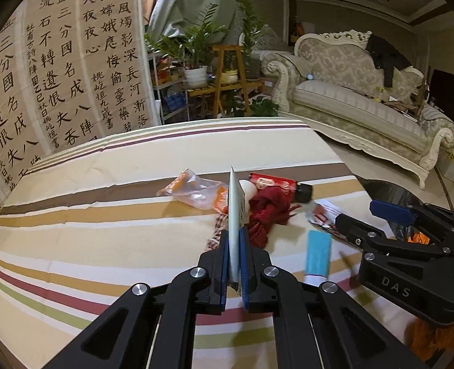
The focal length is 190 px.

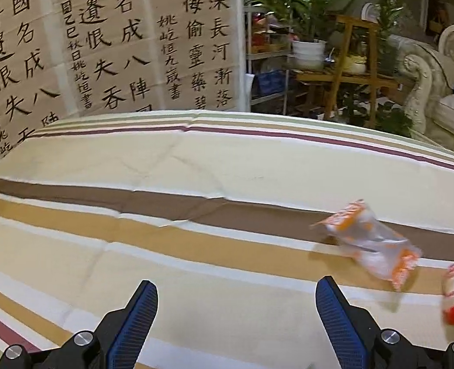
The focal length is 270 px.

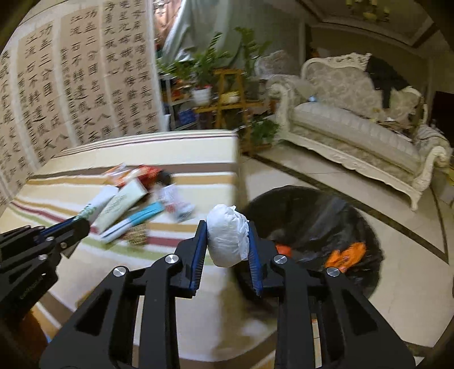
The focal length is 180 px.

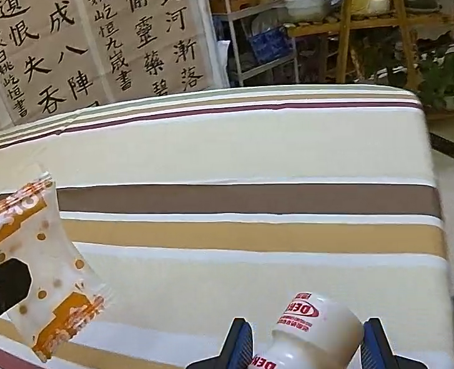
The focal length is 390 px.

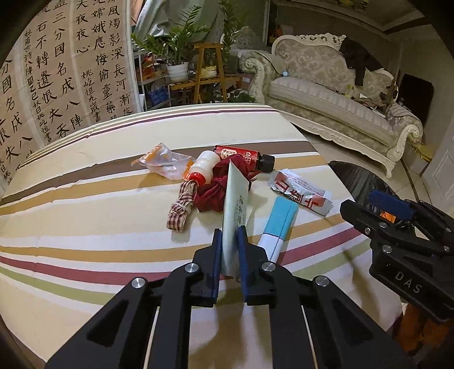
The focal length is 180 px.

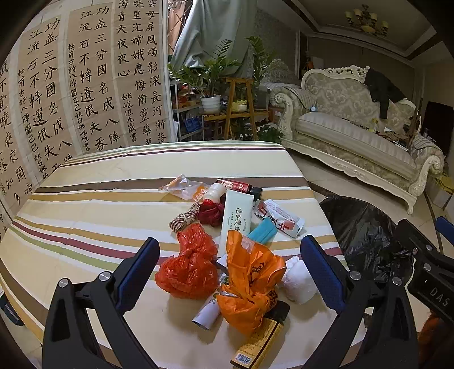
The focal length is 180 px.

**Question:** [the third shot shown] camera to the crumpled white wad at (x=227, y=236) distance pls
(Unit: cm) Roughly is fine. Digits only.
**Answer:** 11

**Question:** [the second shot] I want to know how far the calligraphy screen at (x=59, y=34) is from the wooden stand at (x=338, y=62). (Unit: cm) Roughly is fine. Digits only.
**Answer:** 104

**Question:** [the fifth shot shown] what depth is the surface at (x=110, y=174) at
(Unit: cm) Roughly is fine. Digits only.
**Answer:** 19

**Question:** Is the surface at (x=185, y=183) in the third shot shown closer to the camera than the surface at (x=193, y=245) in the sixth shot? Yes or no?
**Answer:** no

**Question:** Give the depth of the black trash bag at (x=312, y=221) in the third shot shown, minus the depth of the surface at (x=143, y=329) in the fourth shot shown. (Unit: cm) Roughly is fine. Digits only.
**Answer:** 15

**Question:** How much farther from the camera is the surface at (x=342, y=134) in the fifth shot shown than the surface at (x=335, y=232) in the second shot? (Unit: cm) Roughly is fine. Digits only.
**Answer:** 109

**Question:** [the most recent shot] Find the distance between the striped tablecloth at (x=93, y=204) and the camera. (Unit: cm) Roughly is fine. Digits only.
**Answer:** 25

